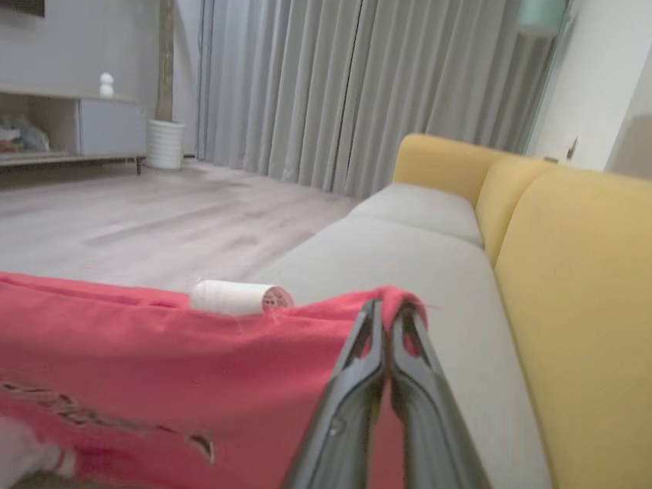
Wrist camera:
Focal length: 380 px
Please identify which of the potted plant at (164,142) and the point at (546,381) is nearest the camera. Reply in plain English.
=> The nearer one is the point at (546,381).
What's the distance to the point at (132,113) from the camera position? Reply in plain English.
=> Roughly 2.77 m from the viewpoint.
So is the point at (501,56) further from the camera than 6 m, would you say? Write 1 for yes and 0 for no.
=> 0
I'm wondering how far the potted plant at (164,142) is from the point at (501,56). Reply in plain English.
=> Close to 2.73 m.
From the camera, how far is the point at (524,16)? Reply in plain English.
=> I'd say 2.45 m.
Compute the norm of the vector from the point at (260,237) to the point at (174,211). Reply in plain English.
=> I get 0.55 m.
Is the point at (174,211) or the point at (526,196) the nearer one? Reply in plain English.
=> the point at (526,196)
Straight-line distance, the point at (524,16) to the point at (132,113)? Reply in plain English.
=> It comes to 2.64 m.
